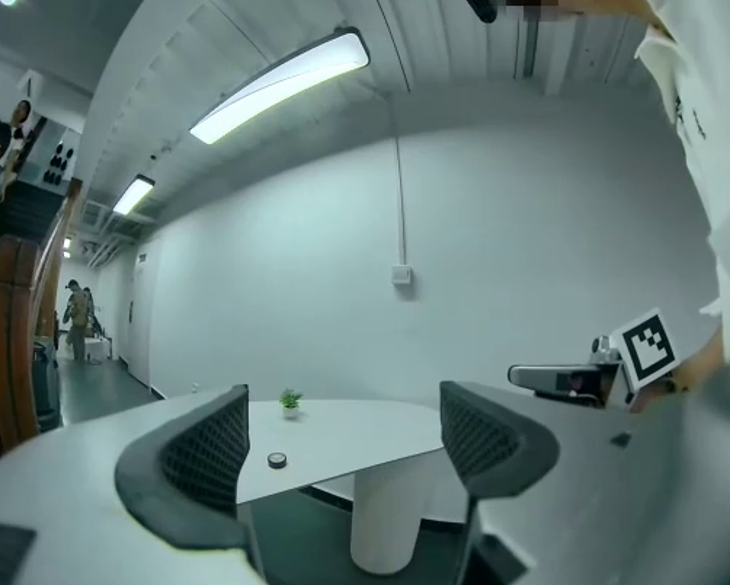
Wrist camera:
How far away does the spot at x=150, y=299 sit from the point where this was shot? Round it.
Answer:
83 in from the camera.
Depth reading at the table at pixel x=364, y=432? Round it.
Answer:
It's about 27 in away.
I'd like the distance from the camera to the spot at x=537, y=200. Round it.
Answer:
Estimated at 34 in.
